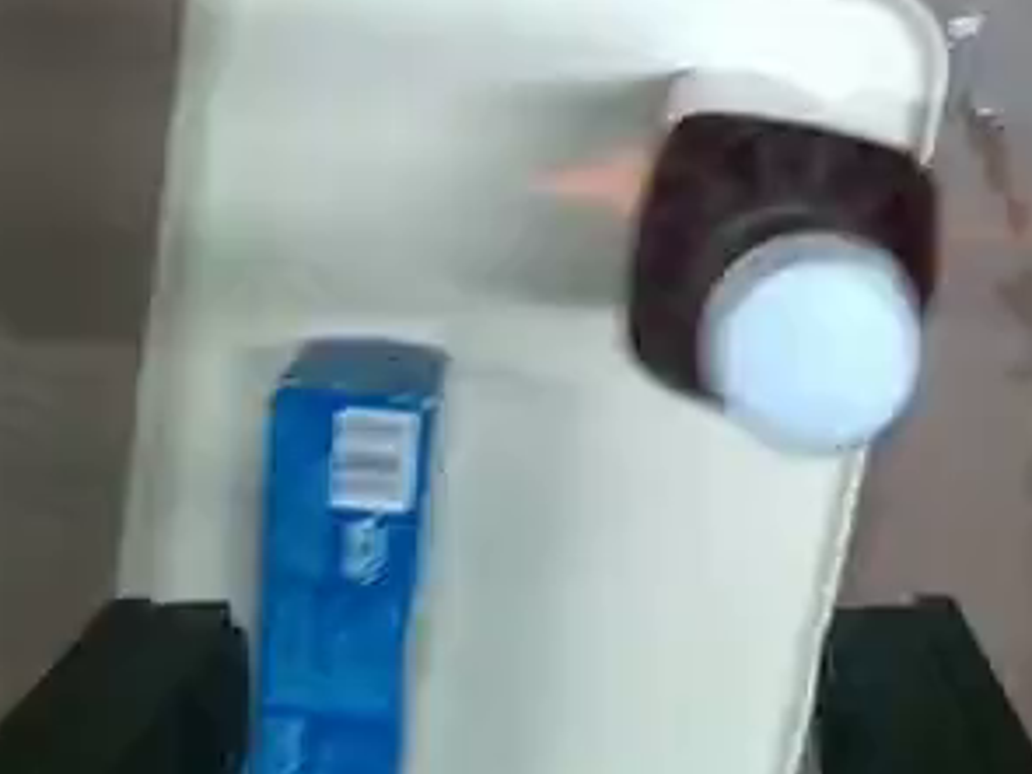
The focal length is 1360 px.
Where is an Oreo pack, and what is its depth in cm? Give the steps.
Location: (341, 597)
Opposite edges: (256, 595), (413, 611)
Span in pixels = sqrt((413 - 256)^2 + (611 - 595)^2) = 158 px
Actual span ≈ 5.3 cm
Distance = focal length * actual span / span in pixels = 1360 * 5.3 / 158 = 45.6 cm
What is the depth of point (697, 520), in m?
0.512
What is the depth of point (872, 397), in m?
0.250
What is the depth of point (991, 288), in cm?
49.8
